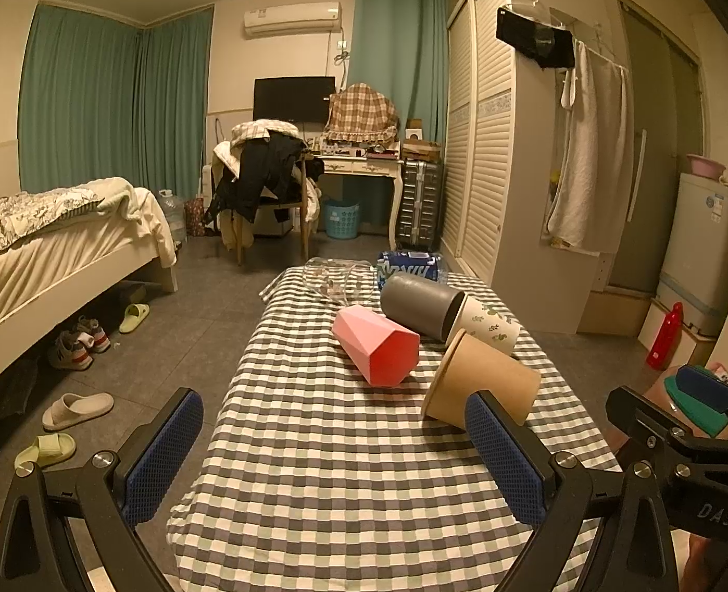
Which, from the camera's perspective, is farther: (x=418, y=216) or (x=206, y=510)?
(x=418, y=216)

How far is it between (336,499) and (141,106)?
12.719 feet

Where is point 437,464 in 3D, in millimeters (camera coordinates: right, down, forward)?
(64, 140, 239)

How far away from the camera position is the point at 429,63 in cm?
219.5

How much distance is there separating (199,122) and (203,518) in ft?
11.03

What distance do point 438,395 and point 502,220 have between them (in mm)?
1240

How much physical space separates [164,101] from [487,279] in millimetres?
3411

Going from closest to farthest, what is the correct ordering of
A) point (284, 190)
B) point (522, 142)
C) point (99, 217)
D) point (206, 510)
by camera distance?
point (206, 510) → point (99, 217) → point (522, 142) → point (284, 190)

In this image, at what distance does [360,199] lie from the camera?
2689mm

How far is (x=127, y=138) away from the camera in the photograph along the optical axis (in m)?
2.40

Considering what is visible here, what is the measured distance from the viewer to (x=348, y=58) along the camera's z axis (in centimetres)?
223.9

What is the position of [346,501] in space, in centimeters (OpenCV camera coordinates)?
(-0.9, 15.0, 20.0)

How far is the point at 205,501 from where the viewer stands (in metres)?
0.18

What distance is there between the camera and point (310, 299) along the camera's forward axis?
1.591 feet

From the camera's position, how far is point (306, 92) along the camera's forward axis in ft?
7.68

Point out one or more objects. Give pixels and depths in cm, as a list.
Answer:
- worktop (345, 517): 18.8 cm

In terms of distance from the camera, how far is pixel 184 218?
2447mm

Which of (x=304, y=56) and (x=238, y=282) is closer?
(x=238, y=282)
